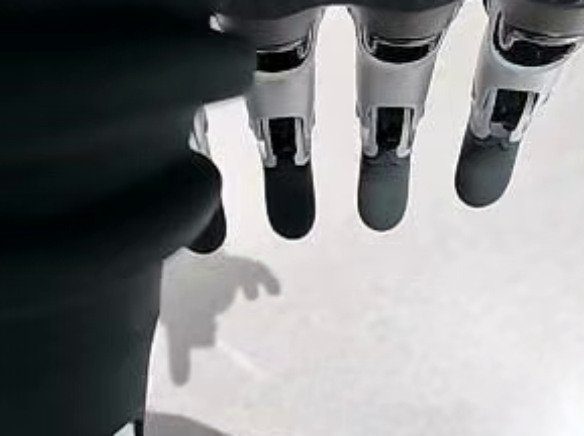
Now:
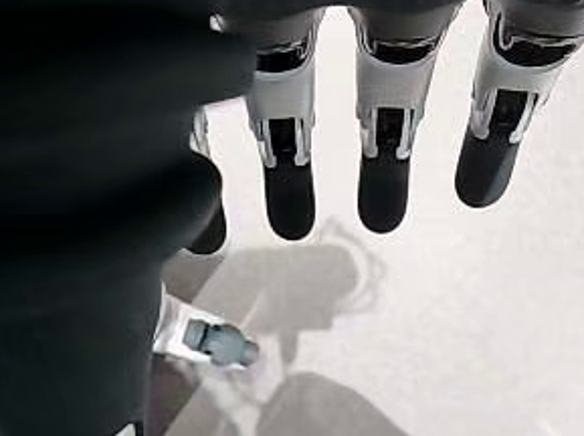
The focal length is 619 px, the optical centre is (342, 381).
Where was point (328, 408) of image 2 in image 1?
hidden
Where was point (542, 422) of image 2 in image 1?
[251, 347]
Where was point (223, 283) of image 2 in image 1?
out of view
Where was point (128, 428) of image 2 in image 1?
on the gripper
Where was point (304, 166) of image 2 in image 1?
on the gripper
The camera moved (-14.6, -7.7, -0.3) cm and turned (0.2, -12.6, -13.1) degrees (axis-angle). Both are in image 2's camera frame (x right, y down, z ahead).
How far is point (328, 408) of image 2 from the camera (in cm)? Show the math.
Same point in image 1: hidden, so can't triangulate
Estimated depth ≈ 72.3 cm
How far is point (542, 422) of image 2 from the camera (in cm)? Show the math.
Same point in image 1: (251, 347)
Lens distortion: small
Without the rotation = (251, 347) rotated by (-0.2, 12.6, 13.1) degrees = (396, 345)
Shift in x = 396 − 542 = -146 px
Pixels from centre = 396 − 342 = 54 px
Depth = (focal length × move right − pixels from centre × move ahead) ÷ shift = (619 × (-14.6) − 54 × (-0.3)) ÷ (-146) = (-9037.4 − (-16.2)) ÷ (-146) = -9021.2 ÷ (-146) = 61.8 cm
